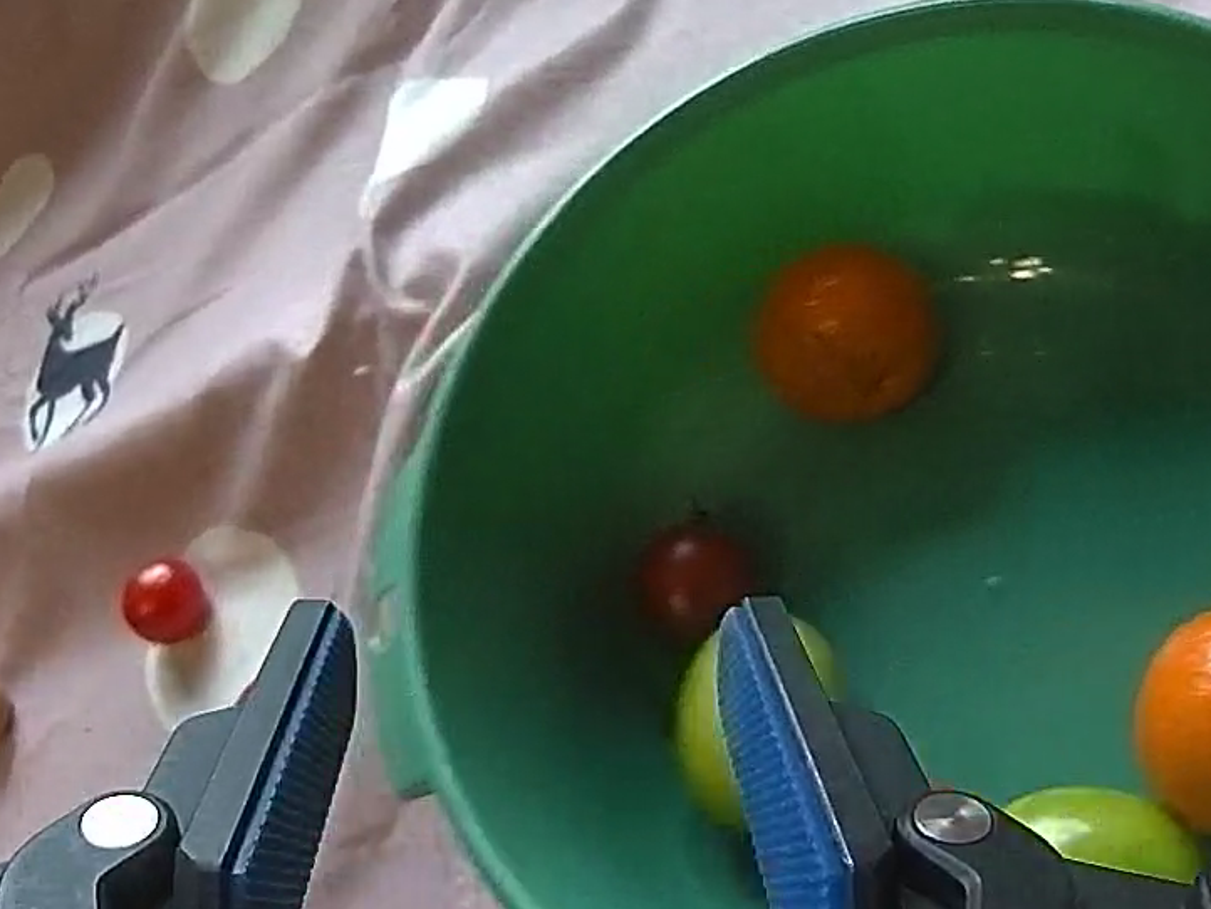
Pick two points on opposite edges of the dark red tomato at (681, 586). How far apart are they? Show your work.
Real size ≈ 2.6 cm
Edge pixels: (649, 617), (733, 537)
Size in pixels = √((733 − 649)² + (617 − 537)²) = 116 px
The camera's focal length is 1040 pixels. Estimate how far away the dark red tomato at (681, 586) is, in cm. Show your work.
Depth = focal length × real size ÷ size in pixels = 1040 × 2.6 ÷ 116 = 23.3 cm
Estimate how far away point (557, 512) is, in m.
0.226
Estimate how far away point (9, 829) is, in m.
0.309
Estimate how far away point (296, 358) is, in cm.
31.3
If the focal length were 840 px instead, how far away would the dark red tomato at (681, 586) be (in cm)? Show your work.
Depth = focal length × real size ÷ size in pixels = 840 × 2.6 ÷ 116 = 18.8 cm
